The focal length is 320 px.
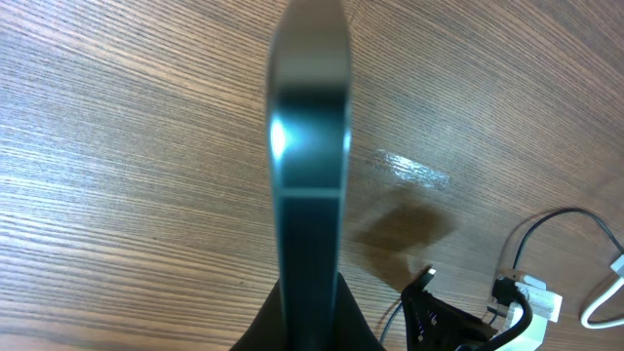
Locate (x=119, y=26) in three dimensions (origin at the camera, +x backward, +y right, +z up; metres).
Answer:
(-0.178, -0.110, 0.085)

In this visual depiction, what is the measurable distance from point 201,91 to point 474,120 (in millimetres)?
218

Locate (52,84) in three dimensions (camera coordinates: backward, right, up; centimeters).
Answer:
(-18.4, -15.3, 5.4)

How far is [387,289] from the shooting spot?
346 mm

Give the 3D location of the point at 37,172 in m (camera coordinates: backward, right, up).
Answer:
(-0.205, -0.180, 0.003)

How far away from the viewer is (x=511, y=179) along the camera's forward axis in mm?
309

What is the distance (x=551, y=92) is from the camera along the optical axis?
27.1 cm

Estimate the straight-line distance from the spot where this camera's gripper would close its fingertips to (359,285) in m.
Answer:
0.254

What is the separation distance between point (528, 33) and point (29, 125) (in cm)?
35.1

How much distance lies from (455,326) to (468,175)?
5.25 inches

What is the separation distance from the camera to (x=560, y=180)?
0.327m

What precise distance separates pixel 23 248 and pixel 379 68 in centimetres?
28.9

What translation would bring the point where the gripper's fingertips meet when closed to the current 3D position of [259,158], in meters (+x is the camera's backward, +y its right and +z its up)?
(-0.142, -0.038, 0.047)

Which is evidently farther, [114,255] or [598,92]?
[598,92]

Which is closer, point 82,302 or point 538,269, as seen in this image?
point 82,302

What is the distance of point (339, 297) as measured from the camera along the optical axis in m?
0.074

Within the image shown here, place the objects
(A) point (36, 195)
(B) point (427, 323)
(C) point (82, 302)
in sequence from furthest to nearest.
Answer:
(B) point (427, 323), (C) point (82, 302), (A) point (36, 195)

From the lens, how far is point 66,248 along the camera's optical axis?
0.773ft

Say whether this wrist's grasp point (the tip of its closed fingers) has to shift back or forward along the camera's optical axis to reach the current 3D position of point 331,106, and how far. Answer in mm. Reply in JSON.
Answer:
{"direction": "back", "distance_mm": 52}

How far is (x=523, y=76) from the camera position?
10.09 inches

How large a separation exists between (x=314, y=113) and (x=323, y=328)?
4.4 centimetres

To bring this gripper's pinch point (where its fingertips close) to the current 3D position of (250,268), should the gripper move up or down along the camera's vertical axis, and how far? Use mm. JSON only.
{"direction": "down", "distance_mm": 50}

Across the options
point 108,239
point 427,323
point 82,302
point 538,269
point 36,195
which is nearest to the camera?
point 36,195

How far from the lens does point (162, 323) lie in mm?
294

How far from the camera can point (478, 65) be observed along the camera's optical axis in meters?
0.243

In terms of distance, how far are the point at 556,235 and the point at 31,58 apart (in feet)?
1.661
